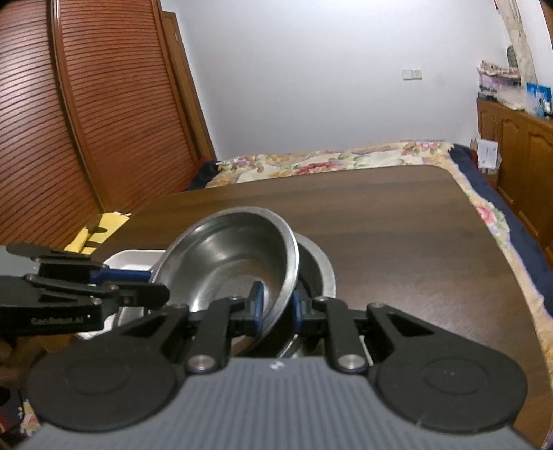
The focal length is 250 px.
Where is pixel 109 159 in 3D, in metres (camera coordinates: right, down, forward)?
(-0.715, -0.290, 0.871)

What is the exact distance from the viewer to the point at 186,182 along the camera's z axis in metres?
1.345

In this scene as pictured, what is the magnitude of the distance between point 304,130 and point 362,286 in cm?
203.0

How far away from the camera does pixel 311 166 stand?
128.3cm

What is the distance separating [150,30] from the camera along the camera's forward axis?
37.58 inches

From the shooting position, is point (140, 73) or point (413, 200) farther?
point (140, 73)

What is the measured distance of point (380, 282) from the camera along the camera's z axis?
0.205 meters

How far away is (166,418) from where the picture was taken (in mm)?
38

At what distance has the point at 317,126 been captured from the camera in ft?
6.517

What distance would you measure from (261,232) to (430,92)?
6.855 feet

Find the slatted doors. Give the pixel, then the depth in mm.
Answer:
(86,121), 737 mm

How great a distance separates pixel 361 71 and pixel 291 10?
2.507ft

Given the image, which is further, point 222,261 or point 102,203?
point 102,203

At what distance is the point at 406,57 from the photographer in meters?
1.437

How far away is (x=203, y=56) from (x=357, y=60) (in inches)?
53.29

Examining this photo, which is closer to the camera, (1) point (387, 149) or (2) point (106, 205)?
(2) point (106, 205)

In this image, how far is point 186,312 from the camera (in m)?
0.088

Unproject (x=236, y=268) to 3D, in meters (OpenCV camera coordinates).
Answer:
(-0.032, 0.030, 0.188)
